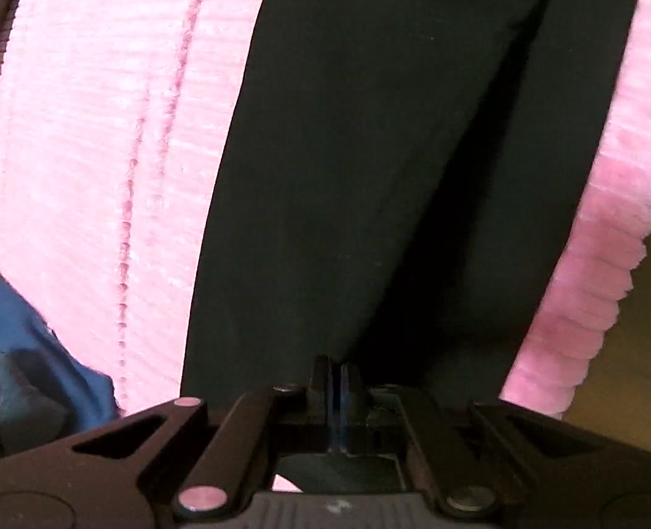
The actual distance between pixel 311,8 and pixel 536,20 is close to 5 inches.
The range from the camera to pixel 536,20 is 8 inches.
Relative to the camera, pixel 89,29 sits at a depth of 16 inches.
